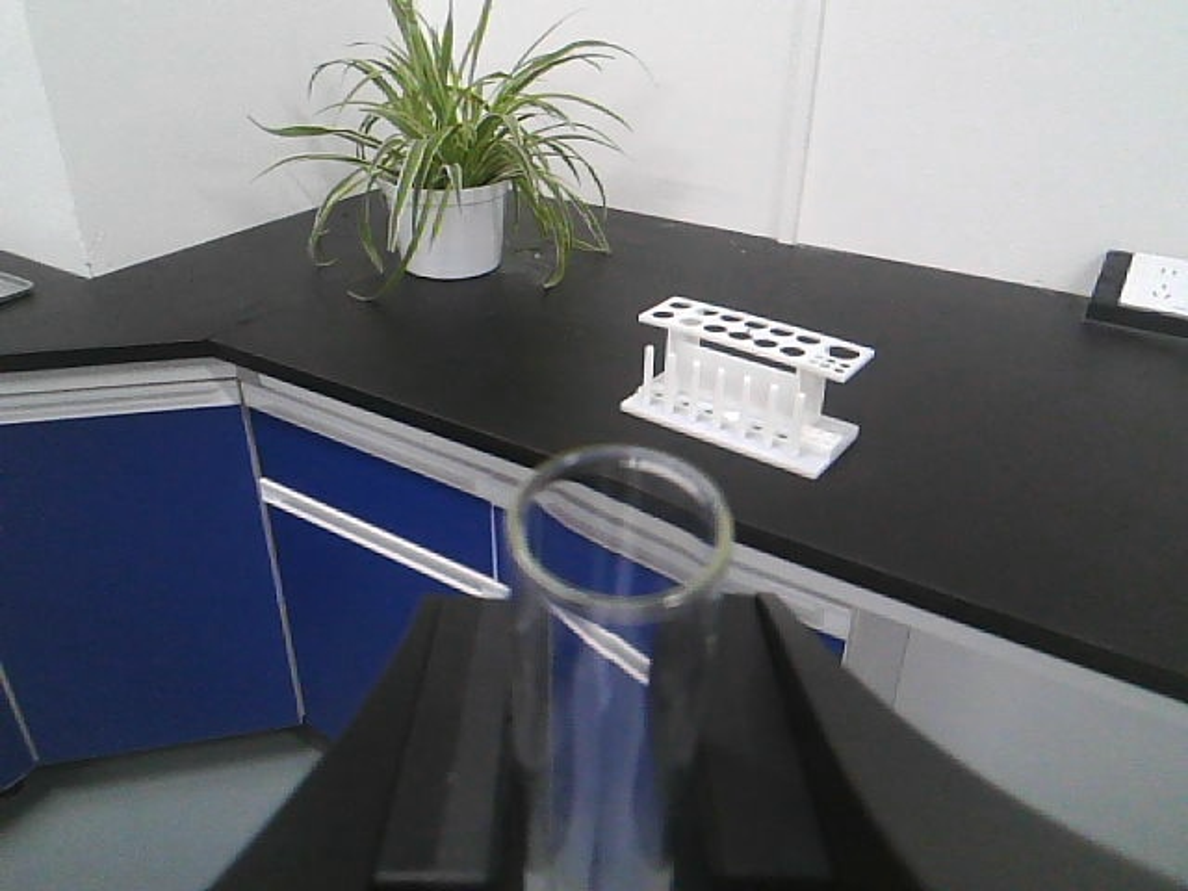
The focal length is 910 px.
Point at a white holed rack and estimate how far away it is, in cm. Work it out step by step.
Position in the image: (739, 385)
Opposite edges: (727, 448), (764, 319)
Size in the image = √((764 − 727)² + (448 − 319)²) = 134 px
True size ≈ 13.2 cm
Depth = focal length × true size / size in the image = 910 × 13.2 / 134 = 89.6 cm
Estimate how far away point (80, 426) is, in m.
1.126
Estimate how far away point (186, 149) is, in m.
1.313
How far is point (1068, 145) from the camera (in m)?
1.173
